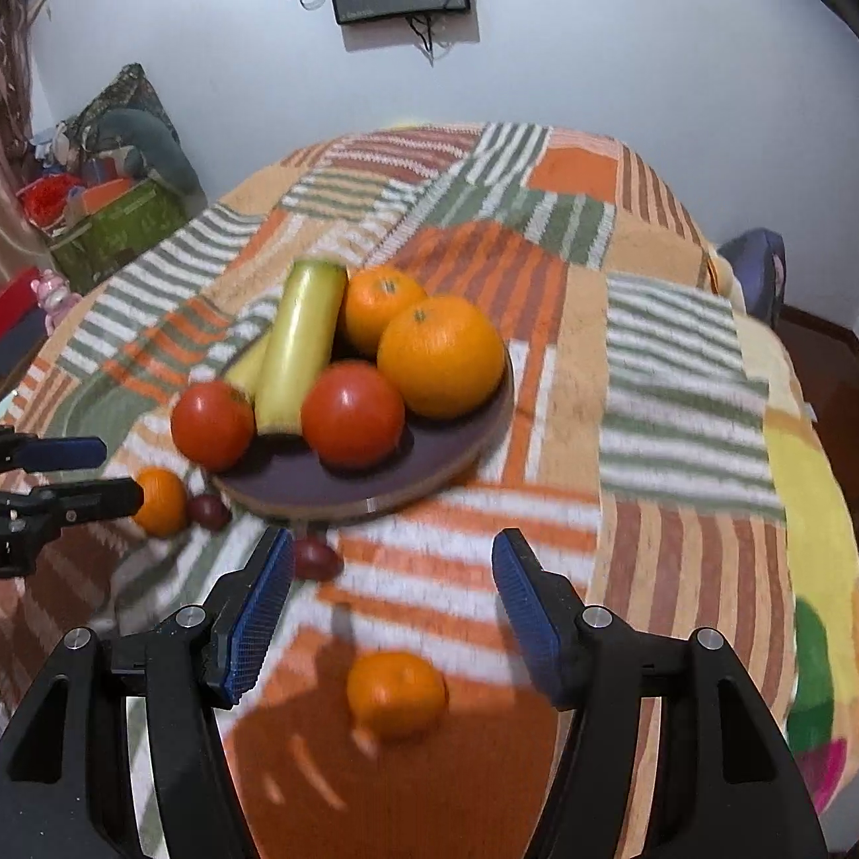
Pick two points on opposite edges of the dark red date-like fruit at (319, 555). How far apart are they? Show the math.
Physical size ≈ 1.9 cm
Opposite edges: (319, 538), (319, 581)
Size in the image = 581 - 538 = 43 px
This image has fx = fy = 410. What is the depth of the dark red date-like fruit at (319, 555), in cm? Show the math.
Distance = focal length × physical size / size in the image = 410 × 1.9 / 43 = 18.1 cm
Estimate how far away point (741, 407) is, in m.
0.191
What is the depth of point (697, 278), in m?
0.339
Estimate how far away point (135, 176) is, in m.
1.093
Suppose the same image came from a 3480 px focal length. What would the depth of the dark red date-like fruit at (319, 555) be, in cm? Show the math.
Distance = focal length × physical size / size in the image = 3480 × 1.9 / 43 = 153.8 cm
